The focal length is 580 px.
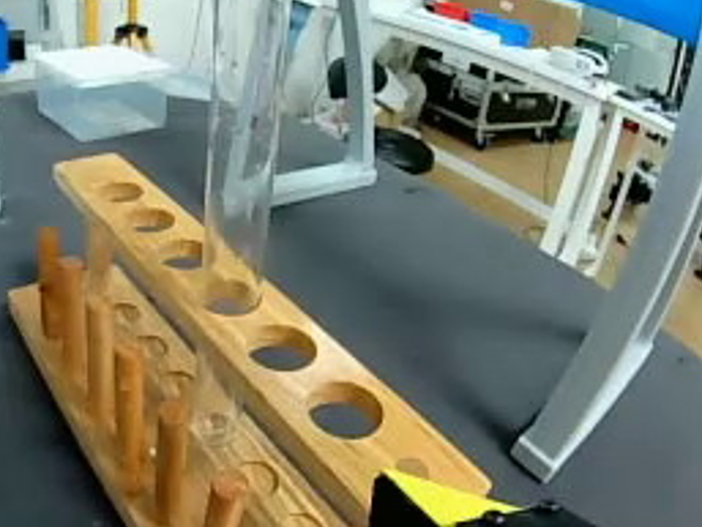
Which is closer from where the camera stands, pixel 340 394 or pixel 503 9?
pixel 340 394

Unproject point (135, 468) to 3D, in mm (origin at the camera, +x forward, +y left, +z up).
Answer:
(197, 78, -78)

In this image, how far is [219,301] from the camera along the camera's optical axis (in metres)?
0.186

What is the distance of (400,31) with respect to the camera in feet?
6.698

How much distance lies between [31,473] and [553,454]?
239mm

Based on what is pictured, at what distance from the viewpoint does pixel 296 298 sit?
34.9 centimetres

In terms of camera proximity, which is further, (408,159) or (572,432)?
(408,159)

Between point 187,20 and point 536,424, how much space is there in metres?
2.577

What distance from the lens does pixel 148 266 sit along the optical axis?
200 mm

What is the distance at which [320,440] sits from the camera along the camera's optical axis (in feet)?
0.487

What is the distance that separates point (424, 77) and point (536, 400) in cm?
323.9

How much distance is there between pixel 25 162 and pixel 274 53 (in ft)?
1.290

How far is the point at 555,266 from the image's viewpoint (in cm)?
46.1

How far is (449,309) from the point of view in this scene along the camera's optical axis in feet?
1.221

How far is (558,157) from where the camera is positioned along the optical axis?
11.689 feet

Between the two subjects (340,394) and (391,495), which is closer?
(391,495)

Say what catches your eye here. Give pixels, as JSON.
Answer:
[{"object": "clear glass test tube", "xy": [244, 154]}]

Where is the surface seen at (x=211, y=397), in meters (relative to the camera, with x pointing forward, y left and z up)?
(0.207, 0.051, -0.050)
